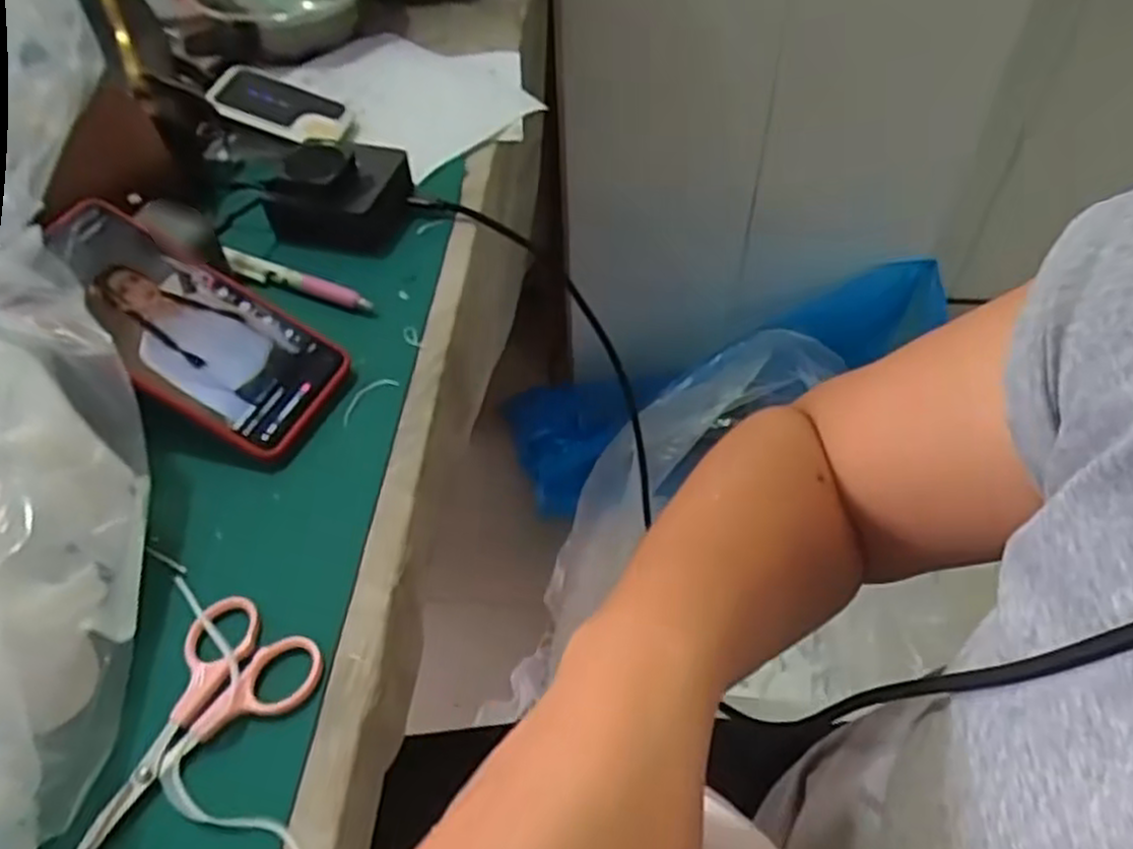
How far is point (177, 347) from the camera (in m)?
0.405
